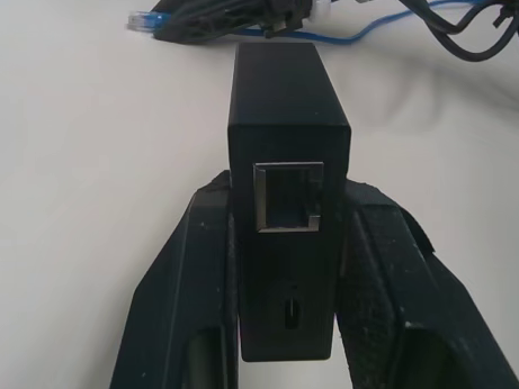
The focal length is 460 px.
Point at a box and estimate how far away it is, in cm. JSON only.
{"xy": [284, 151], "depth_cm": 7.3}
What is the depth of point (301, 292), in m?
0.082
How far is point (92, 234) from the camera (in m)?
0.176
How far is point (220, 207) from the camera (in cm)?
8.0
